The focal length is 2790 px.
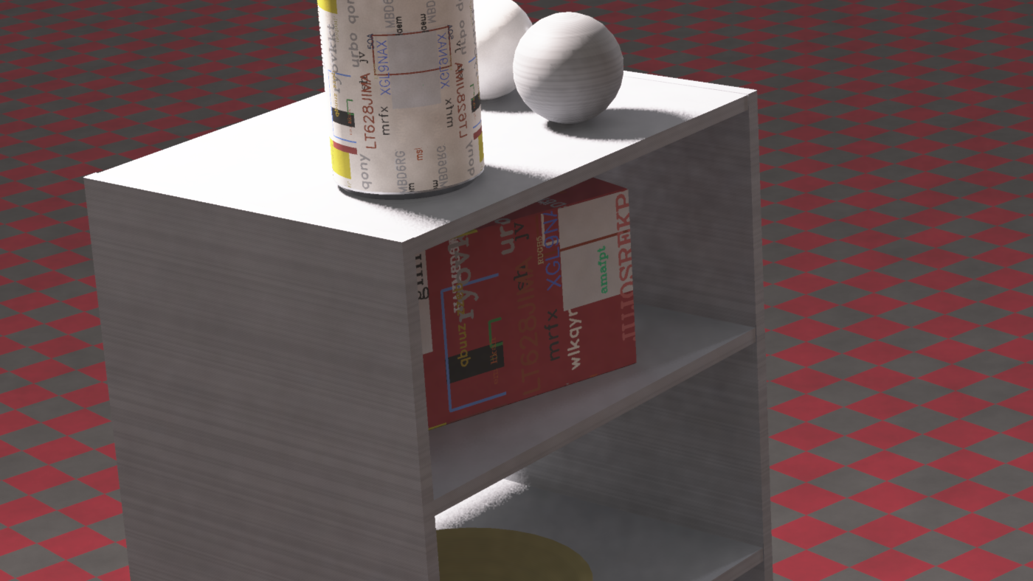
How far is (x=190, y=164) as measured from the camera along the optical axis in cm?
140.6

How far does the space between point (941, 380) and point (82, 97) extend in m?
1.49

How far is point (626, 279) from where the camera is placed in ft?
4.76

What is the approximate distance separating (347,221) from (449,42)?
97 mm

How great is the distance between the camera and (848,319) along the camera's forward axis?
104.78 inches

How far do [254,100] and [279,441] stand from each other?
87.39 inches

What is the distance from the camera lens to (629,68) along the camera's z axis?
358.5cm

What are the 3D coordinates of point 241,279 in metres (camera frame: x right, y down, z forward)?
(-0.132, -0.005, 1.341)

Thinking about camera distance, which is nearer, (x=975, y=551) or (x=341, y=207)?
(x=341, y=207)

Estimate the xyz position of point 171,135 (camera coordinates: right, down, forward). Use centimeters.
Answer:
(-42.2, -19.0, 341.6)

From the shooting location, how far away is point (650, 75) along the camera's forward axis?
59.51 inches

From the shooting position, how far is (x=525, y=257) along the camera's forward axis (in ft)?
4.62

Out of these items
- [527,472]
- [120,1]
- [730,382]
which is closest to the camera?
[730,382]

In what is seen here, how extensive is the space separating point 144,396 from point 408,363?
19.0cm

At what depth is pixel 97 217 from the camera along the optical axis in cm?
139.6

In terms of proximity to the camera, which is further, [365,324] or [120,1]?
[120,1]

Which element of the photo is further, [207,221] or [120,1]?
[120,1]

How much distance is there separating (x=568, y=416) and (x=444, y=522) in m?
0.23

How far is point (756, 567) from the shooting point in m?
1.56

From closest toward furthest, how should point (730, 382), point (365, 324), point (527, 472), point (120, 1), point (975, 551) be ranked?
point (365, 324) → point (730, 382) → point (527, 472) → point (975, 551) → point (120, 1)

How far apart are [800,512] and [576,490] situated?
65.0 centimetres

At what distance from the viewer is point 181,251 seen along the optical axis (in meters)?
1.36

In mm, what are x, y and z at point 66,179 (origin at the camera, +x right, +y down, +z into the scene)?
(-527, -130, 3263)
